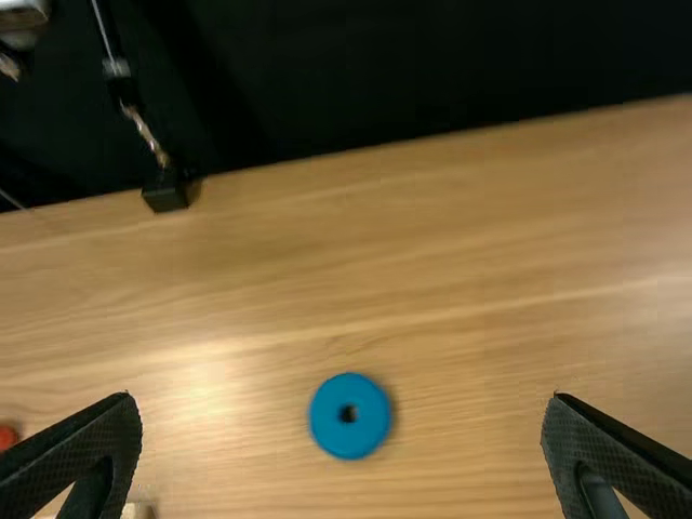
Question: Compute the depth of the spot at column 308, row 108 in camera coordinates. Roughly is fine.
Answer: 62 centimetres

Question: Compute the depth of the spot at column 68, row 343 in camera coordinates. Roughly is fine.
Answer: 43 centimetres

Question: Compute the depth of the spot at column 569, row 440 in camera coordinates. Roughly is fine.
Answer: 8 centimetres

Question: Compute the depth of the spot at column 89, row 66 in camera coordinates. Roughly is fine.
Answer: 54 centimetres

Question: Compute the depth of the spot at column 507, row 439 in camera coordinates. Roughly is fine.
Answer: 33 centimetres

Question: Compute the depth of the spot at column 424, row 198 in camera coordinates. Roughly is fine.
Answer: 47 centimetres

